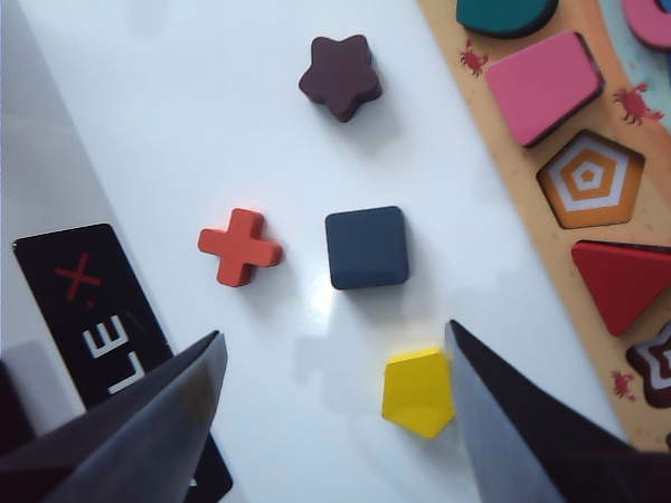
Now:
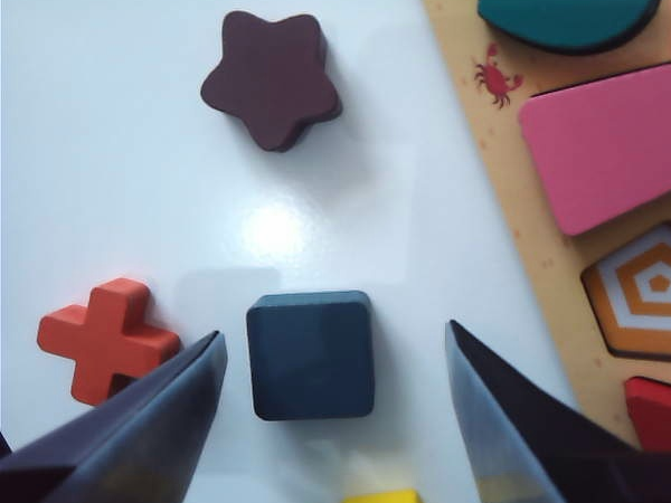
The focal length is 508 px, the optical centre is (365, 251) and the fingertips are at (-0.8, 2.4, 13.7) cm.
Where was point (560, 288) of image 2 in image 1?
[525, 188]
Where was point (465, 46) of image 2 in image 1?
[453, 43]
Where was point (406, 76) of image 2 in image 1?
[420, 66]
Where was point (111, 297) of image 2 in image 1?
[244, 213]
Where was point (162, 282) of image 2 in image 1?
[271, 211]
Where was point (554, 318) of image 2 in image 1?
[523, 210]
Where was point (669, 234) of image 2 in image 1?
[588, 140]
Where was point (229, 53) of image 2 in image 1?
[315, 61]
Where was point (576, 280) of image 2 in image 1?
[534, 180]
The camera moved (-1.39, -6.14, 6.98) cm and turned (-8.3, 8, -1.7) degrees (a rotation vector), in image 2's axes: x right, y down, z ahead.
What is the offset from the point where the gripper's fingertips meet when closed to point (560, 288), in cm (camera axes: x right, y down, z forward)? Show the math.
In image 1: (525, 188)
Lens distortion: small
Corrected for the turn = (525, 188) rotated by (8.3, -8, 1.7) degrees = (456, 119)
Parallax in y = 119 - 288 = -169 px
Pixels from centre = 119 - 251 = -132 px
Depth = (focal length · move down - pixels from centre · move ahead) / parallax = (508 · (-6.14) - (-132) · 6.98) / (-169) = (-3119.12 - (-921.36)) / (-169) = -2197.76 / (-169) = 13.0 cm
Right of the camera = (x - centre x) · depth / focal length = (560 - 365) · 13.0 / 508 = 5.0 cm
Down from the camera = (y - centre y) · depth / focal length = (288 - 251) · 13.0 / 508 = 0.9 cm
Offset = (right, down, depth) - fingertips = (5.0, 0.9, 13.0) - (-0.8, 2.4, 13.7) = (5.8, -1.5, -0.7) cm
Between the fingers? no
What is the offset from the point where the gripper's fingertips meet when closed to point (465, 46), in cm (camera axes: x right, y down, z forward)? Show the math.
In image 1: (453, 43)
Lens distortion: small
Corrected for the turn = (453, 43) rotated by (8.3, -8, 1.7) degrees = (392, -43)
Parallax in y = -43 - 46 = -89 px
Pixels from centre = -43 - 251 = -294 px
Depth = (focal length · move down - pixels from centre · move ahead) / parallax = (508 · (-6.14) - (-294) · 6.98) / (-89) = (-3119.12 - (-2052.12)) / (-89) = -1067 / (-89) = 12.0 cm
Right of the camera = (x - centre x) · depth / focal length = (465 - 365) · 12.0 / 508 = 2.4 cm
Down from the camera = (y - centre y) · depth / focal length = (46 - 251) · 12.0 / 508 = -4.8 cm
Offset = (right, down, depth) - fingertips = (2.4, -4.8, 12.0) - (-0.8, 2.4, 13.7) = (3.2, -7.2, -1.7) cm
Between the fingers? no
